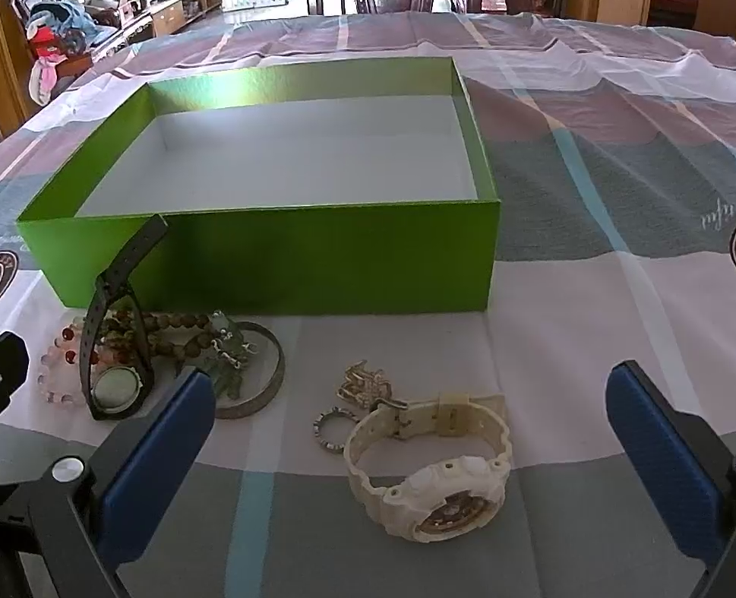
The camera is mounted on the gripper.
Looking at this photo, what's the depth of the empty green box at (298,257)?

About 22.6 cm

At what distance from the camera does the charm at (358,402) appear?

About 21.5 cm

Tell me which of the cream watch at (434,471) and the black watch at (115,342) is more distant from the lens.

The black watch

